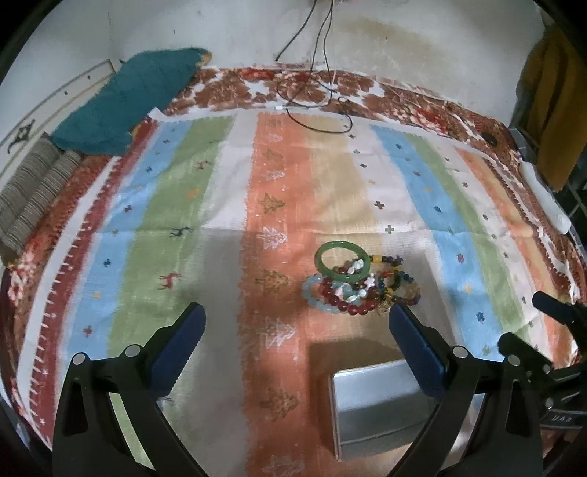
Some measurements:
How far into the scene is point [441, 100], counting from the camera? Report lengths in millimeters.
735

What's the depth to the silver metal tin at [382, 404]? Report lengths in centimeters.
19.7

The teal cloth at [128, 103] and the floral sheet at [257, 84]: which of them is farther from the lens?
floral sheet

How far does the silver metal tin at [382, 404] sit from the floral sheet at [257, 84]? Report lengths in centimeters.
87.2

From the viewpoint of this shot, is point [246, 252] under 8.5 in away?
no

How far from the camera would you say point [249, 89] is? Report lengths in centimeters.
61.0

